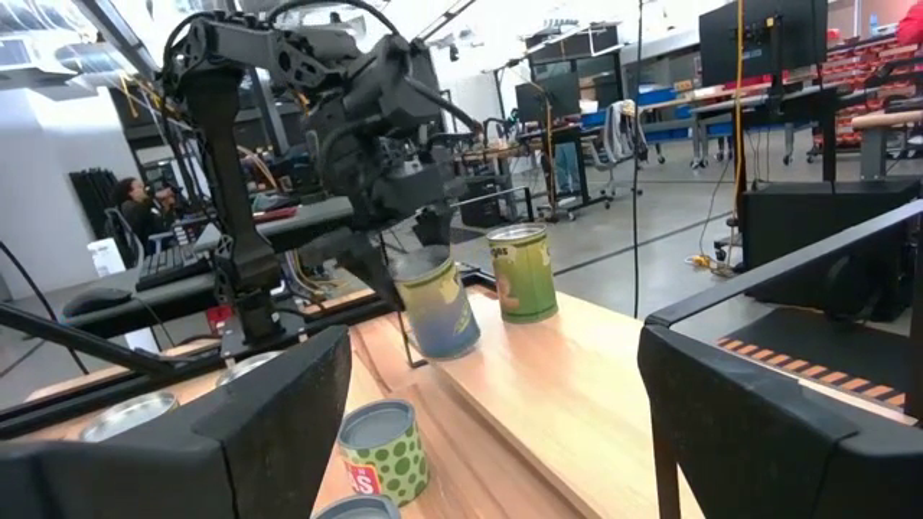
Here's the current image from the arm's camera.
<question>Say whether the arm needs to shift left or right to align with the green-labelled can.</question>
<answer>right</answer>
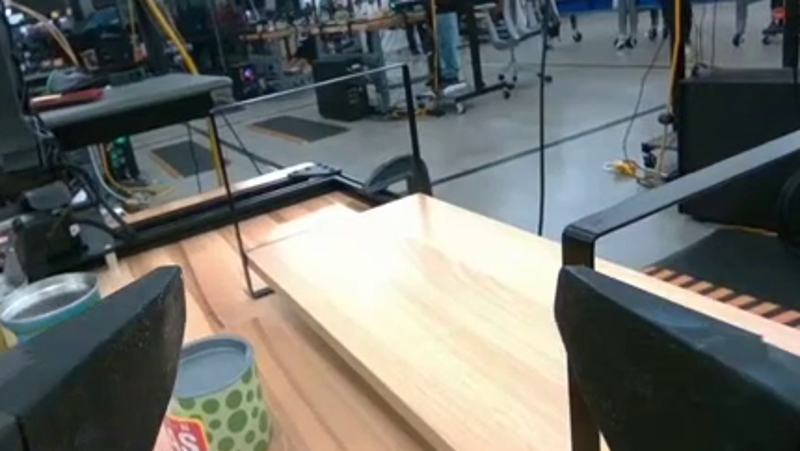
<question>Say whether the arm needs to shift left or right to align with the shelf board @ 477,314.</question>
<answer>right</answer>
